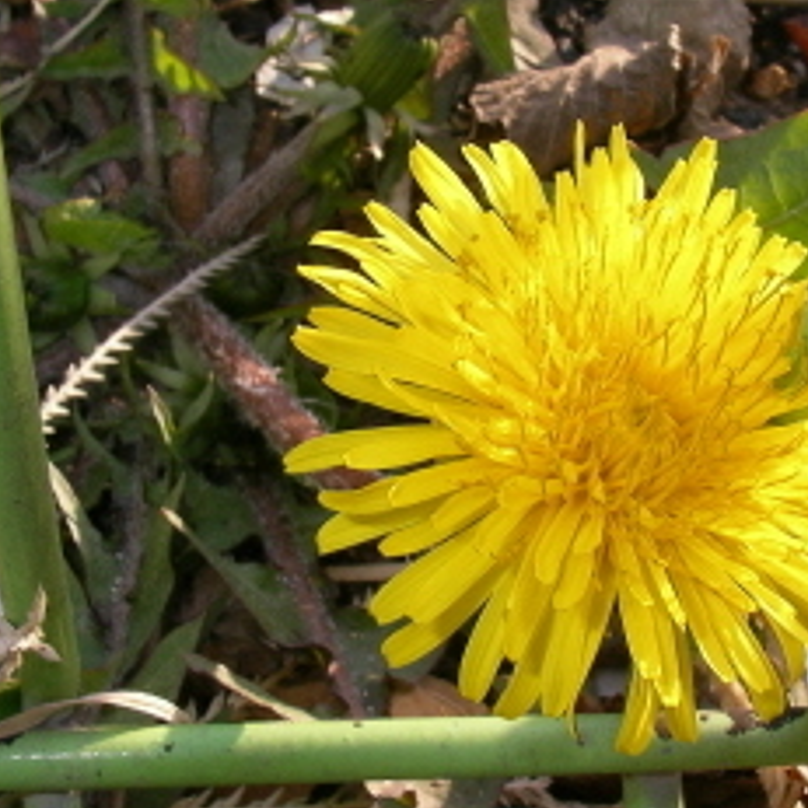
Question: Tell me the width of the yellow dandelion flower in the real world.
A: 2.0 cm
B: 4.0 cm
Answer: B

